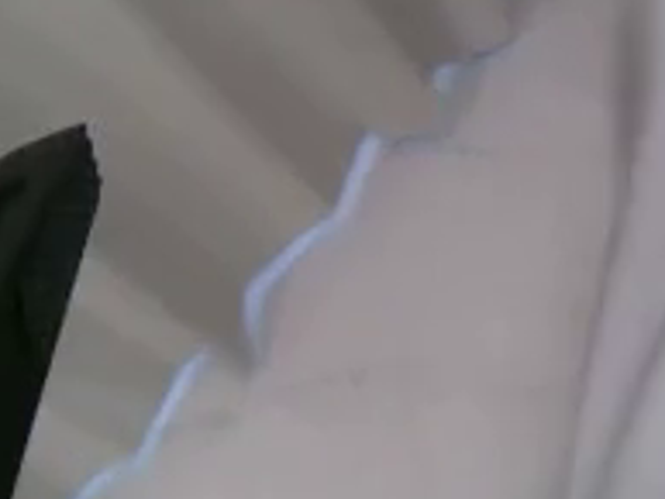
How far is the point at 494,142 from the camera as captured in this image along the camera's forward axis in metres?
1.496

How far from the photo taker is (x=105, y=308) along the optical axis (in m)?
1.412

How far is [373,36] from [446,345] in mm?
422

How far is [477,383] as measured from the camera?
1.321 metres

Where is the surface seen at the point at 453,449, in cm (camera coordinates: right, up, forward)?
(14.2, -22.7, 129.1)

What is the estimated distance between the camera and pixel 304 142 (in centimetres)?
150.0

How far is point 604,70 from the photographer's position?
145.2 centimetres

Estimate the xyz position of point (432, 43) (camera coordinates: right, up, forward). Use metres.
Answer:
(0.143, 0.289, 1.548)

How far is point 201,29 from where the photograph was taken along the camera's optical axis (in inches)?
52.32

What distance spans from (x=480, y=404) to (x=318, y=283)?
320mm

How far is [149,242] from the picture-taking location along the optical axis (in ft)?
4.597

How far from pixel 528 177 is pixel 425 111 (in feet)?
0.642

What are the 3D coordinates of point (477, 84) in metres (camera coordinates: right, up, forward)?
(0.208, 0.234, 1.567)

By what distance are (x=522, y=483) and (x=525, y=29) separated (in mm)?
669

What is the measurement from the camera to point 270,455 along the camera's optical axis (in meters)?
1.414

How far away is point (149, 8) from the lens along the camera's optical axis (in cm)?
127.2
